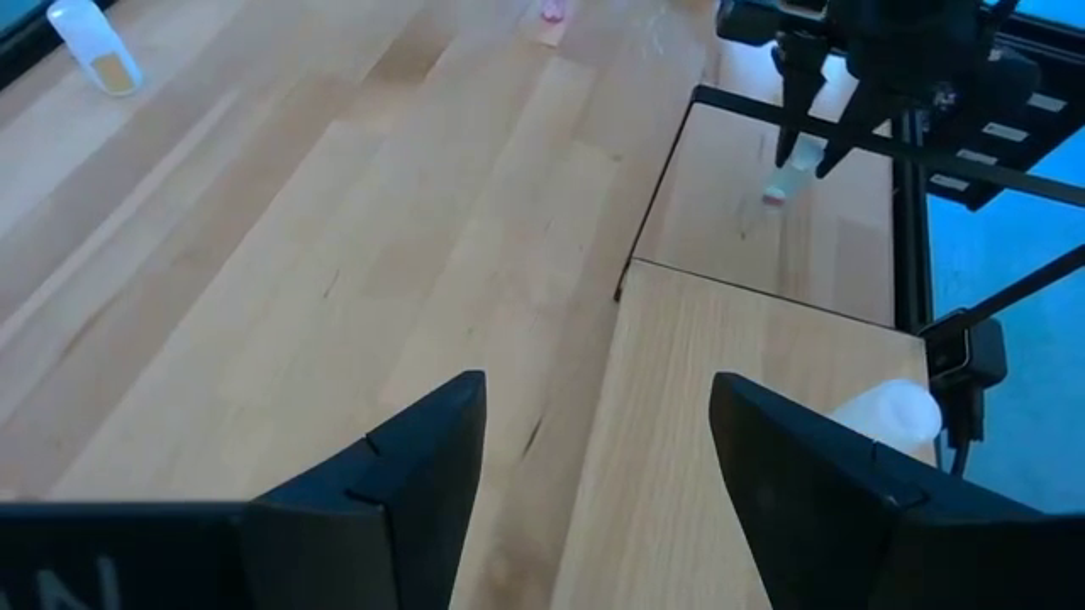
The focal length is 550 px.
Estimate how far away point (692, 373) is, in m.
0.324
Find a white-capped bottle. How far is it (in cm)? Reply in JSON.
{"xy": [92, 41], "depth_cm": 40.5}
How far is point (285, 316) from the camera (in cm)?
36.4
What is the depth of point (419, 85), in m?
0.484
